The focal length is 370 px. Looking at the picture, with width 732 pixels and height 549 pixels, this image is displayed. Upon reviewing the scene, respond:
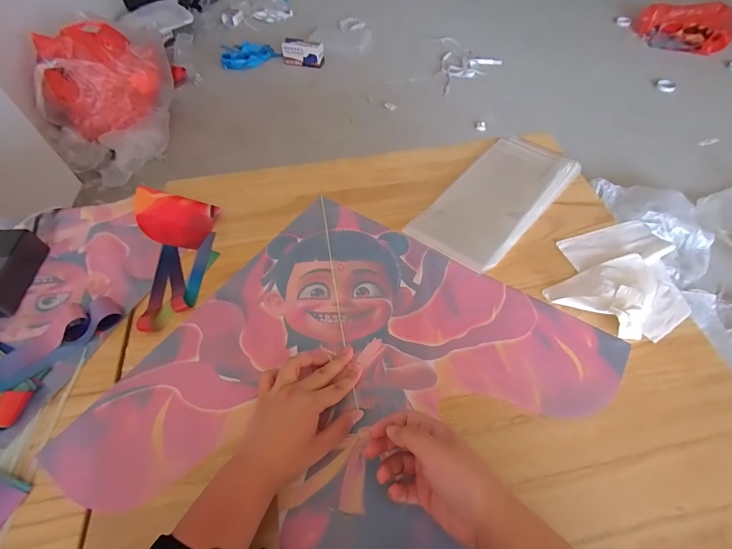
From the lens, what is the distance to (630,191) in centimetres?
123.8

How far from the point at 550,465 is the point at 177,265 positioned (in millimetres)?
578

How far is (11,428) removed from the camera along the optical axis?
1.430 feet

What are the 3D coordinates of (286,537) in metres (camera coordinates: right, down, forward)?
(-0.082, 0.270, 0.377)

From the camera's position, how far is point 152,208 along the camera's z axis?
632 millimetres

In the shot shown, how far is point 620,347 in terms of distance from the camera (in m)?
0.484

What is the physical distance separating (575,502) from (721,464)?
0.176 m

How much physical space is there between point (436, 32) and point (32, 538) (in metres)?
2.479

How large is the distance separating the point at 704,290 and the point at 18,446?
1.499m

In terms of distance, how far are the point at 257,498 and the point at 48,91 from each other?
1.729m

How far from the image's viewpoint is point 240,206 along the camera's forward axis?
651 mm

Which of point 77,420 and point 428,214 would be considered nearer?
point 77,420

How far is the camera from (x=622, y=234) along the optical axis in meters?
0.586

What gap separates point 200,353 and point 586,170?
152.0cm

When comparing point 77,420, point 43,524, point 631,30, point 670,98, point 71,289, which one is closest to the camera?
point 43,524

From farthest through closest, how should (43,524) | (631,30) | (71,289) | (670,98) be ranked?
1. (631,30)
2. (670,98)
3. (71,289)
4. (43,524)

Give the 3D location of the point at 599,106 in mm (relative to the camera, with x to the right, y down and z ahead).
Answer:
(1017, -732, 1604)

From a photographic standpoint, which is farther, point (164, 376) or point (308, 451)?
point (164, 376)

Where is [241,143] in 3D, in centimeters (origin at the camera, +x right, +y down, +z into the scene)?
(-54.4, -57.3, 160.2)

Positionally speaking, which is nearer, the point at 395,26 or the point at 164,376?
the point at 164,376

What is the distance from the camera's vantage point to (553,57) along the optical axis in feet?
6.091

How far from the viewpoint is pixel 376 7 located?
231.8 centimetres

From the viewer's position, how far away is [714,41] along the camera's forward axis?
1.738 meters
